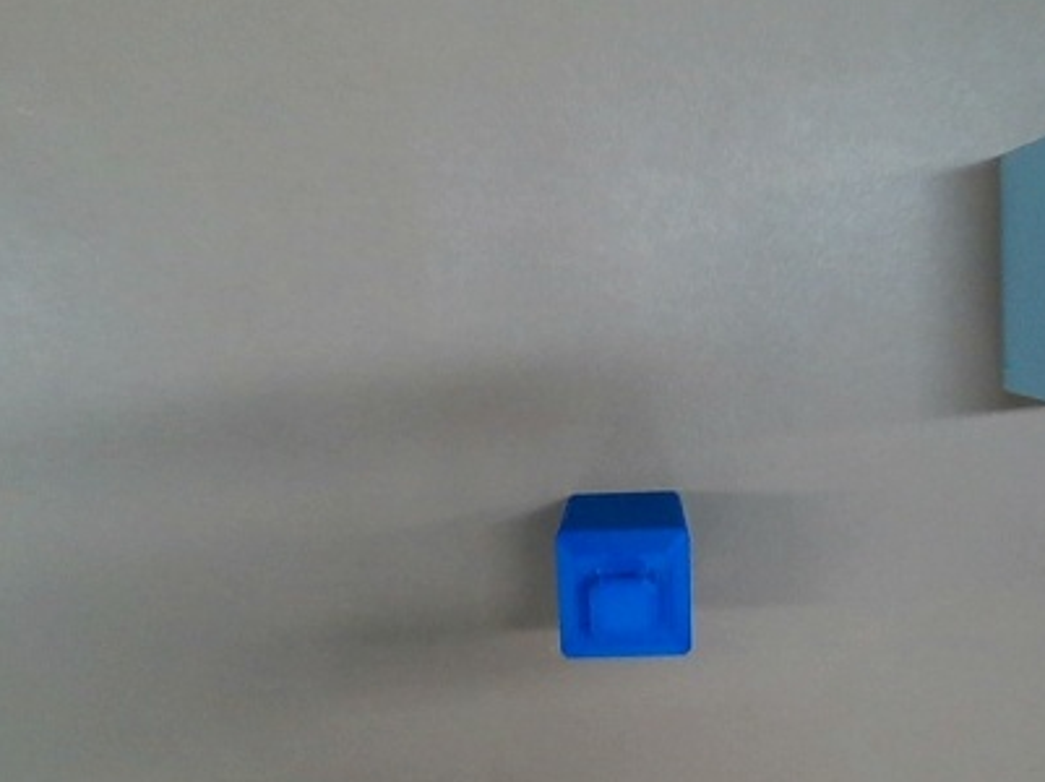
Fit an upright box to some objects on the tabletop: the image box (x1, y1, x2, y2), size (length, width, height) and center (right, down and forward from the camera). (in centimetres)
blue cube: [555, 493, 693, 659], [4.6, 4.4, 7.8], [3.7, 6.2, 36.2] cm

